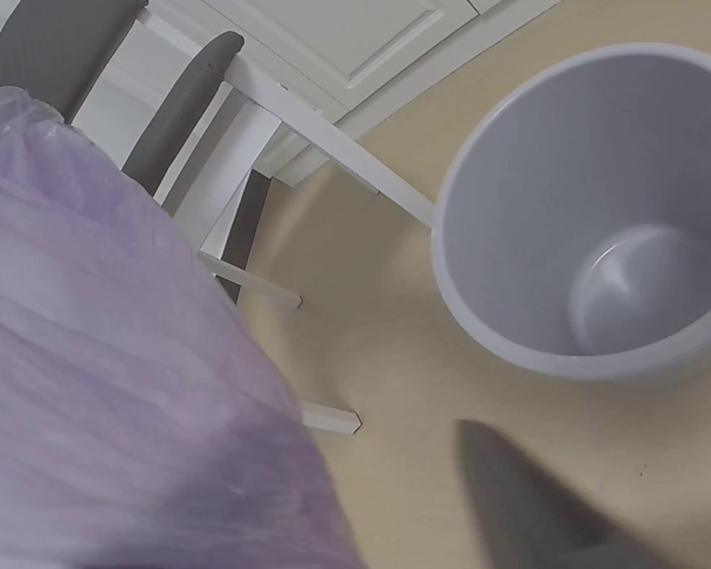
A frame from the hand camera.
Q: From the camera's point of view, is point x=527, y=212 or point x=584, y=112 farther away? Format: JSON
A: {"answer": "point x=527, y=212"}
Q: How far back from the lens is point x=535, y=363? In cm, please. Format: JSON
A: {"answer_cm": 17.2}
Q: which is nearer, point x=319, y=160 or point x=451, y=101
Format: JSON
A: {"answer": "point x=451, y=101"}
